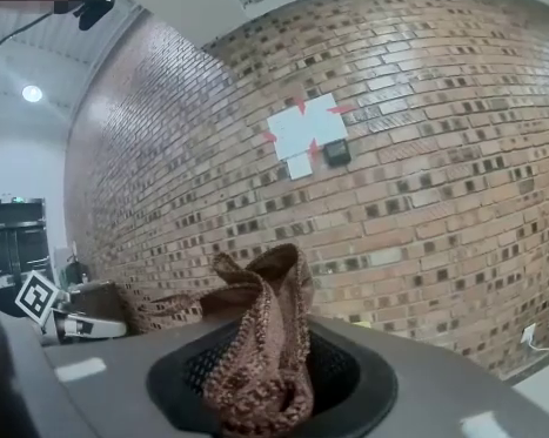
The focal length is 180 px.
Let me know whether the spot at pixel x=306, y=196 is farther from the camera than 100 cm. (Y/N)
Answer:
N.
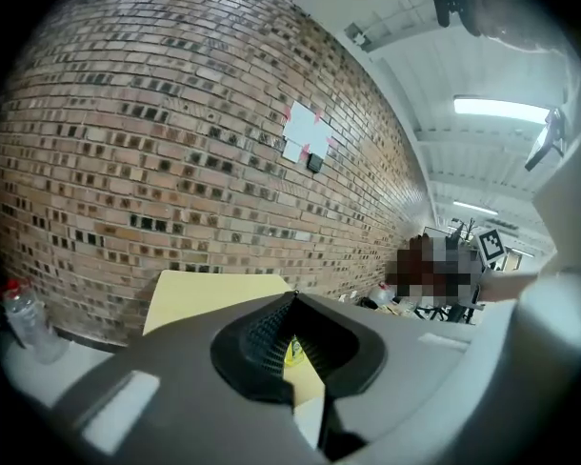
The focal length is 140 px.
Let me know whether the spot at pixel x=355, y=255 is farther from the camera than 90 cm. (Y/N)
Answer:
Y.
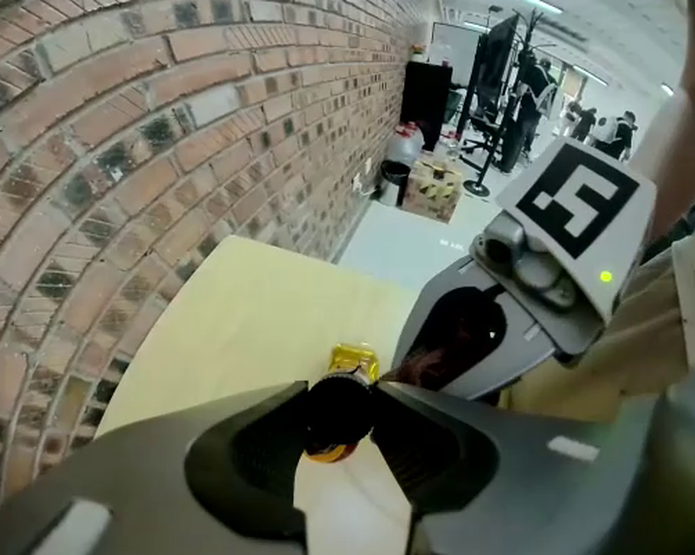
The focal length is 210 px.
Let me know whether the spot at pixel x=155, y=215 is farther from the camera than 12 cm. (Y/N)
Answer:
Y.
